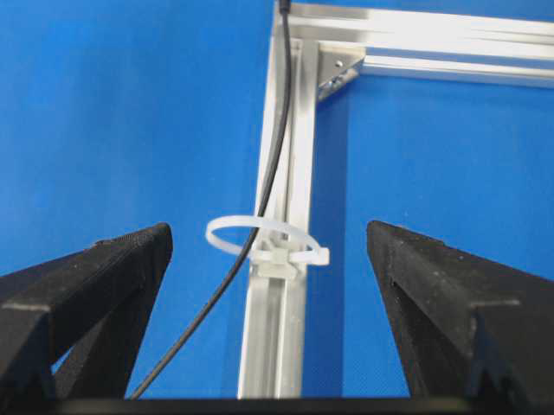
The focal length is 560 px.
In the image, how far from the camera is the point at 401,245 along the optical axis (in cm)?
12.6

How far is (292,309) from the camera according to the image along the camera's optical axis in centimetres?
27.5

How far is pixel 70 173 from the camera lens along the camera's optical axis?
1.104ft

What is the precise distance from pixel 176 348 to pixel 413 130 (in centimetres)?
19.9

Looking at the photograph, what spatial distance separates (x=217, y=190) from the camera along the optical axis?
0.334m

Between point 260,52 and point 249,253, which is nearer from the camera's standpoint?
point 249,253

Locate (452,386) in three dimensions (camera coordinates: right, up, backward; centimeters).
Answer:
(3.6, -3.4, -11.2)

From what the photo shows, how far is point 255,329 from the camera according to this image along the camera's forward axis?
27.4 cm

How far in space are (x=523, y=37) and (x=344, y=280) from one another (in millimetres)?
197

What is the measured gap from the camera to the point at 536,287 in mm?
91

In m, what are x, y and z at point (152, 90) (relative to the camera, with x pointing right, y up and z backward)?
(-0.078, 0.081, -0.364)

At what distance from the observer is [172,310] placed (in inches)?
11.90

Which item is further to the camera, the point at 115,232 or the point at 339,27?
the point at 339,27

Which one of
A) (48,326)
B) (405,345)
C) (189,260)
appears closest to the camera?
(48,326)

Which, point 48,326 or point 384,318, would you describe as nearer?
point 48,326

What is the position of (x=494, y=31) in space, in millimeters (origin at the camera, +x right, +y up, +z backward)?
(141, 117, -357)

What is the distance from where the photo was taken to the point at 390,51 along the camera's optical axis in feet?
1.170

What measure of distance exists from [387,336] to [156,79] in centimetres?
21.8

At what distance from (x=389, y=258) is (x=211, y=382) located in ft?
0.587

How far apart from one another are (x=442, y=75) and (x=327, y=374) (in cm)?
20.8

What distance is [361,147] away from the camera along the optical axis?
1.144 feet

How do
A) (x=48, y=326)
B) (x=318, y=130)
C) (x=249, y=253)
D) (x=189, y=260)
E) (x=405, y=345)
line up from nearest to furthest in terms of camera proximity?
(x=48, y=326) → (x=405, y=345) → (x=249, y=253) → (x=189, y=260) → (x=318, y=130)
